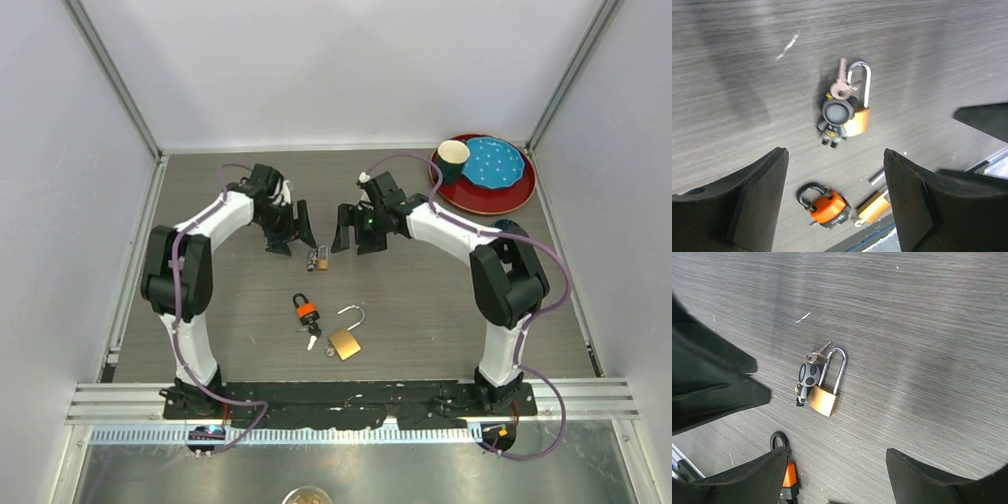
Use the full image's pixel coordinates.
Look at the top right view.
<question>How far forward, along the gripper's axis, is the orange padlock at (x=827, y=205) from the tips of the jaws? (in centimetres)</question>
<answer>Looks like 0.8 centimetres.</answer>
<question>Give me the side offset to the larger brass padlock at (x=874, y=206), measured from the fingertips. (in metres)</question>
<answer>Roughly 0.060 metres right for the larger brass padlock at (x=874, y=206).</answer>
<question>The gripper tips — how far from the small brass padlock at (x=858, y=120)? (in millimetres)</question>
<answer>My estimate: 61 millimetres.</answer>
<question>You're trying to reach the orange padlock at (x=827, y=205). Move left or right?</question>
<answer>Left, judging by the image.</answer>
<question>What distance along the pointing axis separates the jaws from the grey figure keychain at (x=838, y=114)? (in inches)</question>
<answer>About 1.6 inches, forward only.</answer>
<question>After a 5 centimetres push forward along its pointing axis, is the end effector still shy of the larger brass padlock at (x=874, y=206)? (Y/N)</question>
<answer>N</answer>
